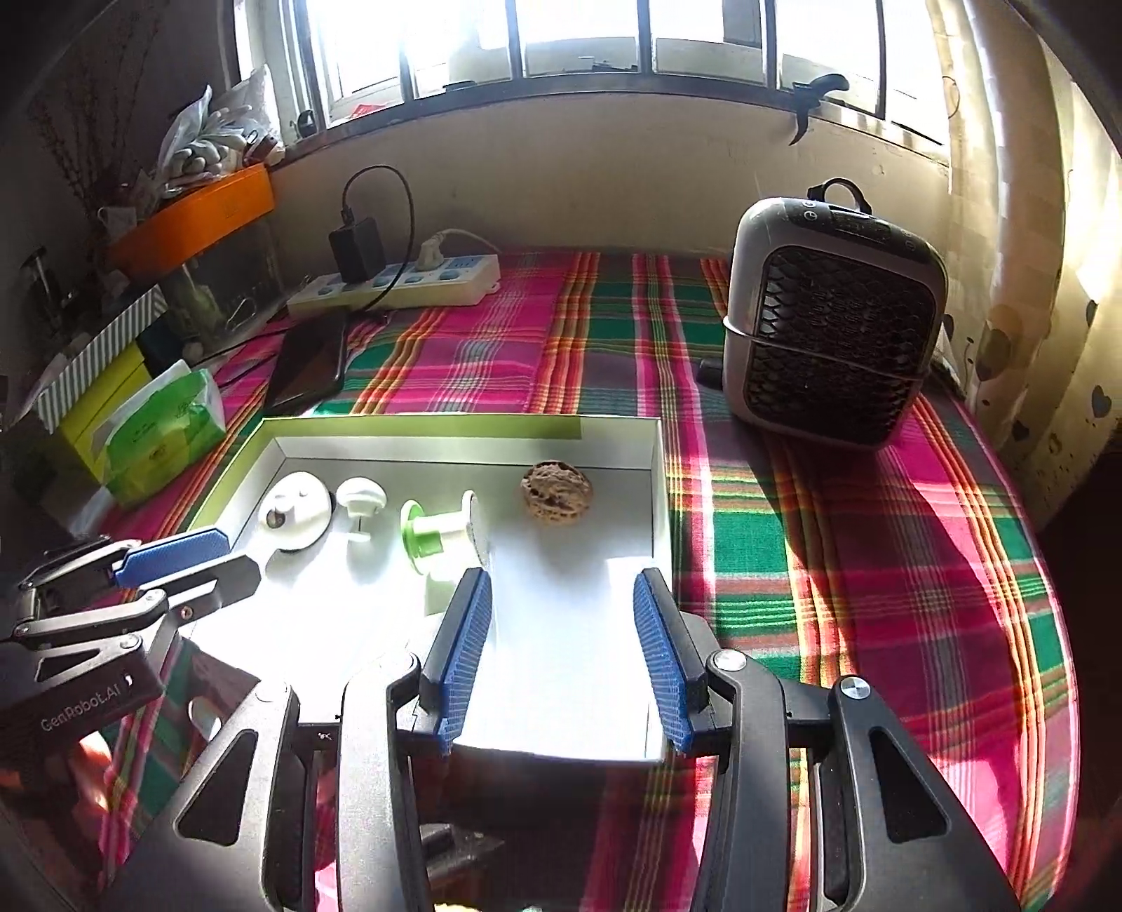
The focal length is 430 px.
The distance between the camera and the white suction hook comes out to 20 cm.
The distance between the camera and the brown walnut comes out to 18 cm.
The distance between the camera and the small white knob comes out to 20 cm.
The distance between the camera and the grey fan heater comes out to 17 cm.
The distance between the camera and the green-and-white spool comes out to 17 cm.
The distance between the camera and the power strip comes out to 38 cm.
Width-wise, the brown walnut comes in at 3 cm.
